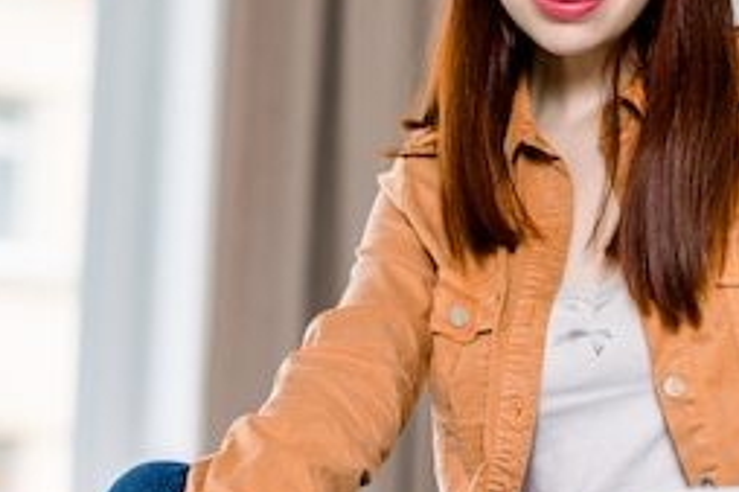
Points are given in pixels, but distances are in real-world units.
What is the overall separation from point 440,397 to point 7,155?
2.40m

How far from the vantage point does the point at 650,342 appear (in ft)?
5.33

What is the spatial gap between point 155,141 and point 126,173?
0.24 feet

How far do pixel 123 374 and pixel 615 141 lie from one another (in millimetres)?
2119

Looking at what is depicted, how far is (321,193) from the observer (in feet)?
11.9

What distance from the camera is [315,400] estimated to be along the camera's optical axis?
4.97 feet

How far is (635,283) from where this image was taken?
162 cm

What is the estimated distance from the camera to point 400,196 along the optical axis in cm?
177

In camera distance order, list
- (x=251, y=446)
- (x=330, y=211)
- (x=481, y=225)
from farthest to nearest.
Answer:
1. (x=330, y=211)
2. (x=481, y=225)
3. (x=251, y=446)

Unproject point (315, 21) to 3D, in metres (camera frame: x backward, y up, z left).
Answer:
(-3.60, 0.36, 0.09)

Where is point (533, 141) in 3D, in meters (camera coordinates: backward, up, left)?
(-1.74, 0.08, -0.13)

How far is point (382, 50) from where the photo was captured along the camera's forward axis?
3.63 m

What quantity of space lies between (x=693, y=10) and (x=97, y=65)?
227 centimetres

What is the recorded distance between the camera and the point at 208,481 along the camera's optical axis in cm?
141

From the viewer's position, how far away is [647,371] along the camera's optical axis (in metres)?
1.64

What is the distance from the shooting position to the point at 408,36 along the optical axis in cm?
367

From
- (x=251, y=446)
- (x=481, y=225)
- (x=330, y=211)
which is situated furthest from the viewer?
(x=330, y=211)

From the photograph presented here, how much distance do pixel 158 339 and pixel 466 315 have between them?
2060mm

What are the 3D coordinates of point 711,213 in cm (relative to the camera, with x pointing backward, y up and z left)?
(-161, 2, -24)

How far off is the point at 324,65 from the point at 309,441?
223 centimetres

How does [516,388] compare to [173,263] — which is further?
[173,263]

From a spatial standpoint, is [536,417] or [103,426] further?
[103,426]

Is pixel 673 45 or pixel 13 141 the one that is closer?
pixel 673 45
